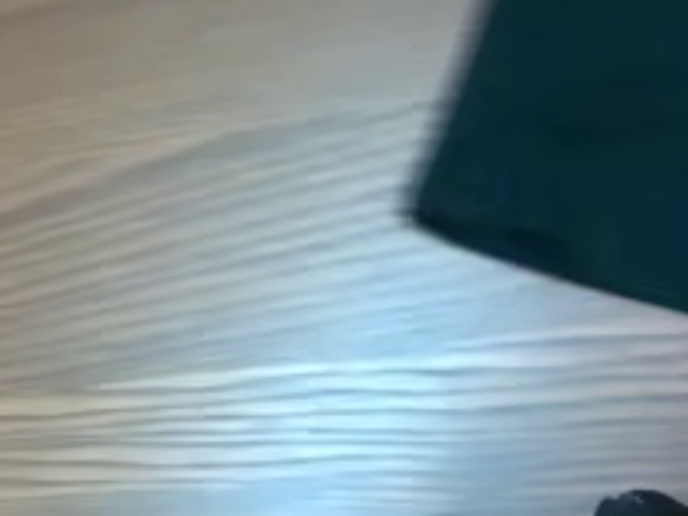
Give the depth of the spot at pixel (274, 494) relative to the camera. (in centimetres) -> Roughly 51.1cm.
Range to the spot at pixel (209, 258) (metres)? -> Depth: 0.533m.
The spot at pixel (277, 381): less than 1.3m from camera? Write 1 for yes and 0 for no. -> 1
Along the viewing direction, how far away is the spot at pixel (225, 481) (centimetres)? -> Roughly 51.4cm.
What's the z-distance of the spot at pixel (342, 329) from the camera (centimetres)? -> 52.2cm.
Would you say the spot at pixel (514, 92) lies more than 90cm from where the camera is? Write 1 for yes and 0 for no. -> 0
